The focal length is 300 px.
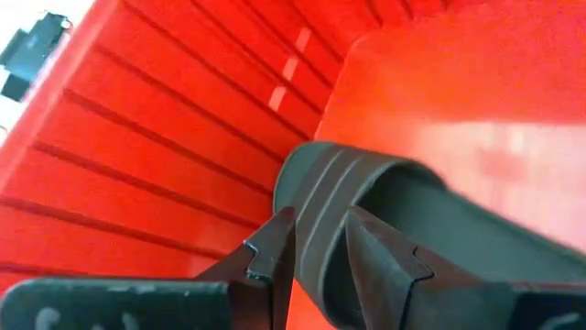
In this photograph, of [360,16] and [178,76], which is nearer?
[178,76]

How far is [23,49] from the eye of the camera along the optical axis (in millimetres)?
2173

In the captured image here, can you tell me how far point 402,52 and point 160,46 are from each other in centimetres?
20.6

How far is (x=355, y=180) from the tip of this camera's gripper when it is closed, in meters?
0.077

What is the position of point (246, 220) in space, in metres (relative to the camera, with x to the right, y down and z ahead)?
(-0.044, 0.047, 0.264)

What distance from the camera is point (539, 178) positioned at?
0.168m

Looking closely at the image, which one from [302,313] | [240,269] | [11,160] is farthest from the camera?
[302,313]

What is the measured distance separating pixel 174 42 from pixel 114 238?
142mm

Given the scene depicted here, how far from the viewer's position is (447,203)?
0.188m

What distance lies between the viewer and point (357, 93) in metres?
0.294

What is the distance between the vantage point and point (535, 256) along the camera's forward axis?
15.3 cm

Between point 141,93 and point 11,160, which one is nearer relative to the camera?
point 11,160

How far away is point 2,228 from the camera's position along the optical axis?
0.158 metres

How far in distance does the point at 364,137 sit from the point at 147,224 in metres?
0.189

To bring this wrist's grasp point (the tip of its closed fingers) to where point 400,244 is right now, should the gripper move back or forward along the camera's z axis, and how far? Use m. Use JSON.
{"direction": "back", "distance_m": 0.034}

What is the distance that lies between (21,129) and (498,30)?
31.5cm

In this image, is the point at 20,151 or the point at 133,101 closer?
the point at 20,151

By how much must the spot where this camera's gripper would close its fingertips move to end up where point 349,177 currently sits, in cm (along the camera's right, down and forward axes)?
(2.3, -1.3, 7.6)

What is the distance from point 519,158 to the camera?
0.179 meters

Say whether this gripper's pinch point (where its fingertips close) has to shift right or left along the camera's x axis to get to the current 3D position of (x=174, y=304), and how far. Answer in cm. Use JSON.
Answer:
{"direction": "left", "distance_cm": 2.4}

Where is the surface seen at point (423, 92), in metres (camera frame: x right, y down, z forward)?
(0.105, -0.062, 0.243)

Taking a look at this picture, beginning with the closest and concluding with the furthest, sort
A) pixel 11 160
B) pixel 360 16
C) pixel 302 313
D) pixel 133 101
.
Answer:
pixel 11 160, pixel 133 101, pixel 302 313, pixel 360 16

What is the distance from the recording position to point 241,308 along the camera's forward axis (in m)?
0.035

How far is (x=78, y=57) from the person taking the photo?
0.563 feet

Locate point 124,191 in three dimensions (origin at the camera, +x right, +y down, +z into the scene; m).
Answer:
(-0.116, 0.016, 0.198)

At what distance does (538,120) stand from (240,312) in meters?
0.215

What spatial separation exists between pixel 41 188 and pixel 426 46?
0.982 feet
